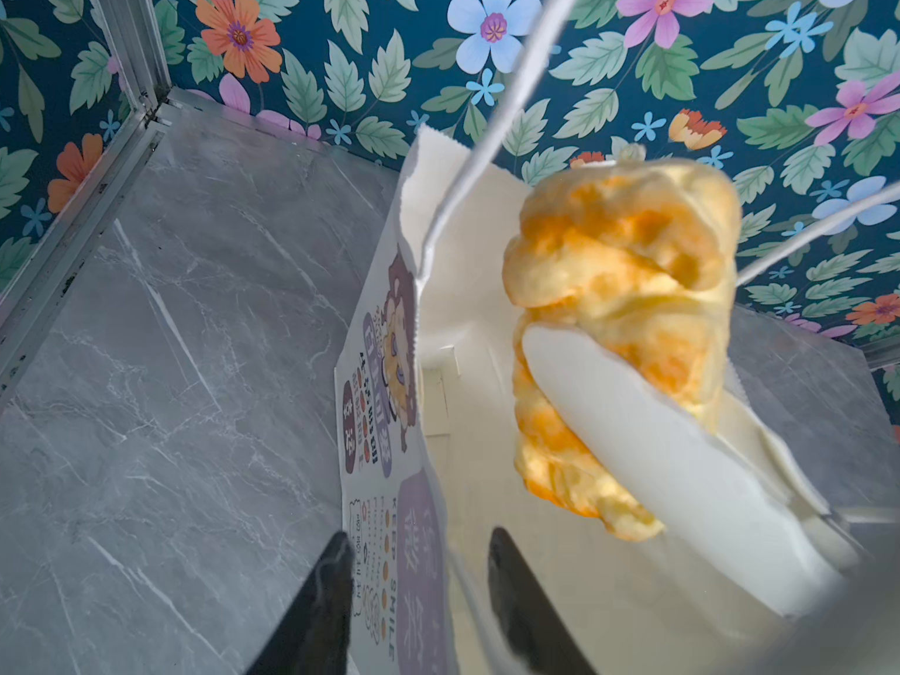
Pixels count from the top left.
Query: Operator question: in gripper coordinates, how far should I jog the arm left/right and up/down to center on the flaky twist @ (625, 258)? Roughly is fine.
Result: right by 0.05 metres, then up by 0.06 metres
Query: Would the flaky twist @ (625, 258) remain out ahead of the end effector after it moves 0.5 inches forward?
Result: yes
